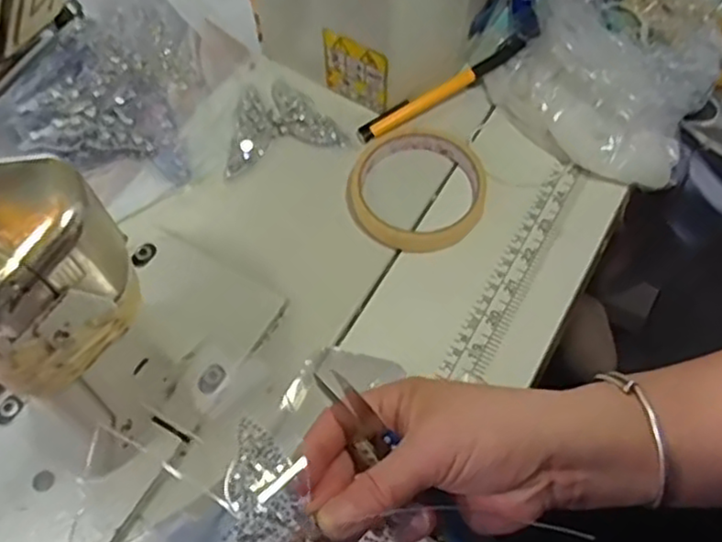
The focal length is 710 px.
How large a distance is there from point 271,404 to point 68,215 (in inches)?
7.08

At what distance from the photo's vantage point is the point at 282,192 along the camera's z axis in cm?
50.1

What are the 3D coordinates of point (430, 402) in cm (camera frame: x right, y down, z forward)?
(3.1, 5.8, 31.6)

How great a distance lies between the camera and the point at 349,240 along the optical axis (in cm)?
48.5

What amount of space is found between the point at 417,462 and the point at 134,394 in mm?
182

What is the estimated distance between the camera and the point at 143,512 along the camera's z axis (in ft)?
1.28

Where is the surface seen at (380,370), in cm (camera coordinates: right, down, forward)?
(1.2, 5.8, 41.6)

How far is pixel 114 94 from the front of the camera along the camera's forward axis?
0.49 metres

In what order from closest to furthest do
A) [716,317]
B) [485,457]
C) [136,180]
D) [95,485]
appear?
[485,457] → [95,485] → [136,180] → [716,317]

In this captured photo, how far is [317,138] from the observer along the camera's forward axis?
500 mm

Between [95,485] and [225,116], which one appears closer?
[95,485]

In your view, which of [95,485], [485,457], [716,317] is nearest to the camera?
[485,457]

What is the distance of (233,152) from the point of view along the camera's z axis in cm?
49.2

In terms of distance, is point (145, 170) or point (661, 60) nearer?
point (661, 60)

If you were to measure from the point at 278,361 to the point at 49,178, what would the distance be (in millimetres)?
188

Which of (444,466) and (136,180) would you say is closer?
(444,466)

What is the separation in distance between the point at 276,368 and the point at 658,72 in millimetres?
296

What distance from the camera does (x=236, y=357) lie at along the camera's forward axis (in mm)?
436

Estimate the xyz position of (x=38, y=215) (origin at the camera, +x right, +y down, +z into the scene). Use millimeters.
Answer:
(-117, -20, 272)

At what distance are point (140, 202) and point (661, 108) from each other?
0.34 meters

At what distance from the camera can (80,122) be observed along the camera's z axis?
48.1 centimetres

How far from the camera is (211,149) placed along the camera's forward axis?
49.3 cm

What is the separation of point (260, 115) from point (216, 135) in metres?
0.03
